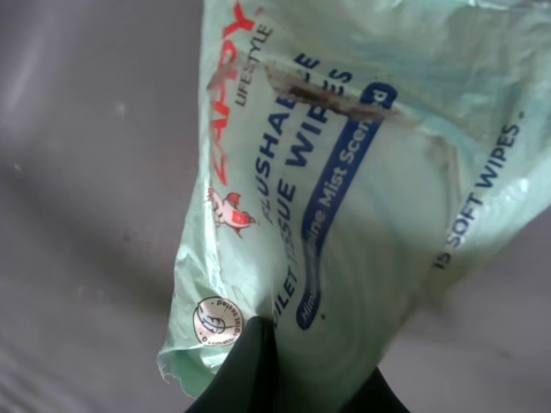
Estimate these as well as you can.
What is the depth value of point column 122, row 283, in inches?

roughly 5.5 inches

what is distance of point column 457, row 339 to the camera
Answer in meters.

roughly 0.121 meters

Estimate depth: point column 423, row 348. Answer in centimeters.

roughly 12.5 centimeters

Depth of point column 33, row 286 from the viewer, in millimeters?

roughly 151 millimeters

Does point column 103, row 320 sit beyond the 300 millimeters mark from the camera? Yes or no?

no

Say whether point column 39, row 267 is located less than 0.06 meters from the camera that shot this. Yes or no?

no

